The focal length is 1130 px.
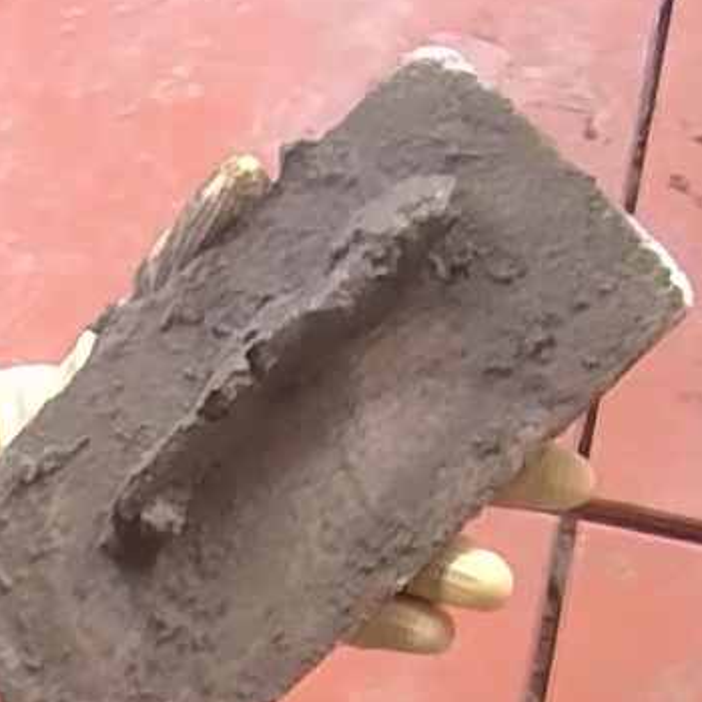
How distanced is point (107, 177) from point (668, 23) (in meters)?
0.35

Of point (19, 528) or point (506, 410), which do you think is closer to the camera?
point (506, 410)

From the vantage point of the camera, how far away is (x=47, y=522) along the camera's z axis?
12.23 inches

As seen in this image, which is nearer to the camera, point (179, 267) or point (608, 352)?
point (608, 352)

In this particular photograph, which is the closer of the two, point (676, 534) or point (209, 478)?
point (209, 478)

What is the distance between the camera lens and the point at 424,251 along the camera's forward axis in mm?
285

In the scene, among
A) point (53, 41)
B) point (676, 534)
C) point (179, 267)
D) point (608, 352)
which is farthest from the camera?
point (53, 41)

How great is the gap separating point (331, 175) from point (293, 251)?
0.02 m

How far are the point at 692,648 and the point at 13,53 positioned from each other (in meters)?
0.56

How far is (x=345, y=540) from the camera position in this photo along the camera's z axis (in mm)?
291

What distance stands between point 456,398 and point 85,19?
55.0cm

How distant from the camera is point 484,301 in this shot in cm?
28.7

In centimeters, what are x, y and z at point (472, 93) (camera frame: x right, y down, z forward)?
(3.1, -6.7, 29.0)

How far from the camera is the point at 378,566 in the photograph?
0.29 metres

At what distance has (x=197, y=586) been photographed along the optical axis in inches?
11.72

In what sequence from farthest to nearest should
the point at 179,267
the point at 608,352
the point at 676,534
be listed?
1. the point at 676,534
2. the point at 179,267
3. the point at 608,352

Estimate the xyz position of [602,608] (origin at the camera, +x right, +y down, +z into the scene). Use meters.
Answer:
(0.114, 0.116, 0.517)

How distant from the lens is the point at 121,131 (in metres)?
0.69

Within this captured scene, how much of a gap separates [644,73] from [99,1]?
14.08 inches

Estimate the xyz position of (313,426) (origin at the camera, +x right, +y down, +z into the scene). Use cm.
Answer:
(-1.0, 2.0, 29.7)

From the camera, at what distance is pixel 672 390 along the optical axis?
1.824 ft

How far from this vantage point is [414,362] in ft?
0.96

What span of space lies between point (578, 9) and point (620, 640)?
0.39 metres
